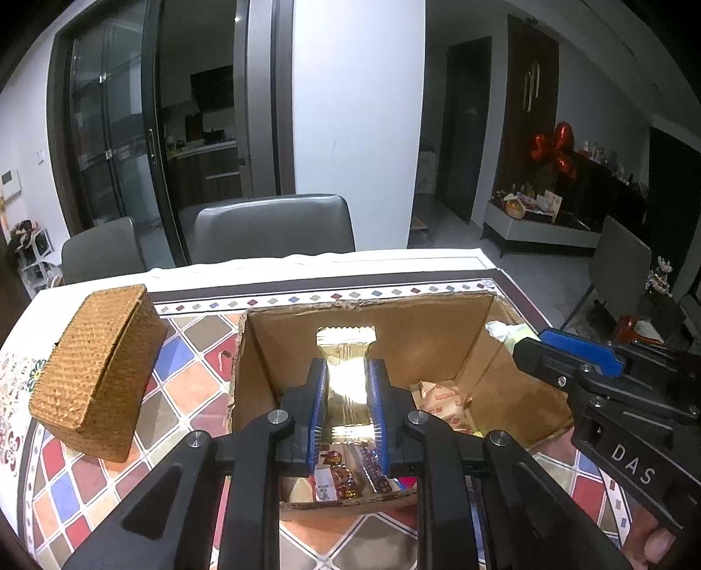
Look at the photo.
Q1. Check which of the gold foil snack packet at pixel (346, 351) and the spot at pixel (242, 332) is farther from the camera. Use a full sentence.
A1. Between the spot at pixel (242, 332) and the gold foil snack packet at pixel (346, 351), the one that lies farther from the camera is the spot at pixel (242, 332).

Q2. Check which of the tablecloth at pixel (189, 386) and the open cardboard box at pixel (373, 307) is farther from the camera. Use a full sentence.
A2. Between the open cardboard box at pixel (373, 307) and the tablecloth at pixel (189, 386), the one that lies farther from the camera is the tablecloth.

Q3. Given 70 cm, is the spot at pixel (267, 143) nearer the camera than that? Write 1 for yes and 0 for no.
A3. 0

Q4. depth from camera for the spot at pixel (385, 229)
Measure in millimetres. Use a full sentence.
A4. The spot at pixel (385, 229) sits 1392 mm from the camera.

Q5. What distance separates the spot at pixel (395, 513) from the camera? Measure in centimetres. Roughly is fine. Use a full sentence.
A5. The z-distance from the camera to the spot at pixel (395, 513) is 20 cm.

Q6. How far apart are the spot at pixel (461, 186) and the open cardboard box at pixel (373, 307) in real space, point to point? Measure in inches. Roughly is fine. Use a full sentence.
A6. The distance of the spot at pixel (461, 186) from the open cardboard box at pixel (373, 307) is about 120 in.

